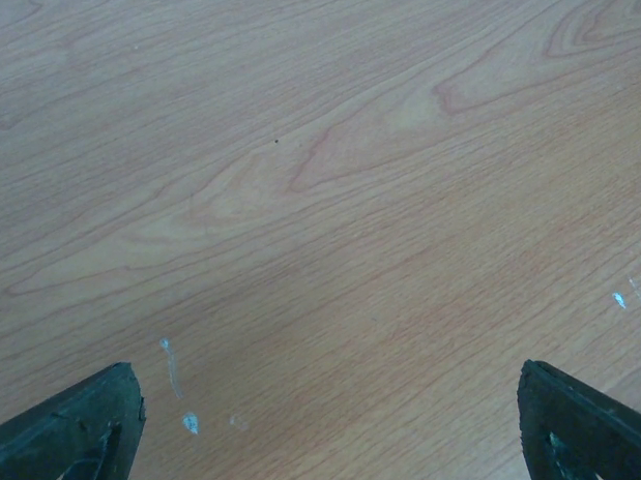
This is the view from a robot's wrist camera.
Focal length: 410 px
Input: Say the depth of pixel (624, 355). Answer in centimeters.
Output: 18.5 cm.
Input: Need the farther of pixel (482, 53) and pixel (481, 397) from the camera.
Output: Pixel (482, 53).
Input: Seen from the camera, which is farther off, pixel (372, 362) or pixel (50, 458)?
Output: Pixel (372, 362).
